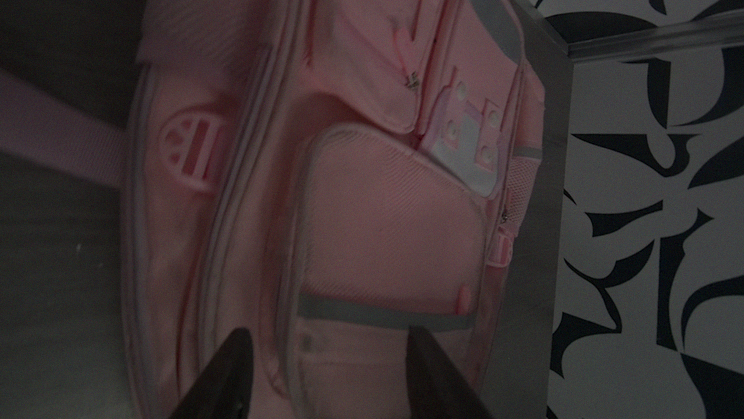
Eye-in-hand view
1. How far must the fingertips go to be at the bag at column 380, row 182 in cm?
11.6 cm.
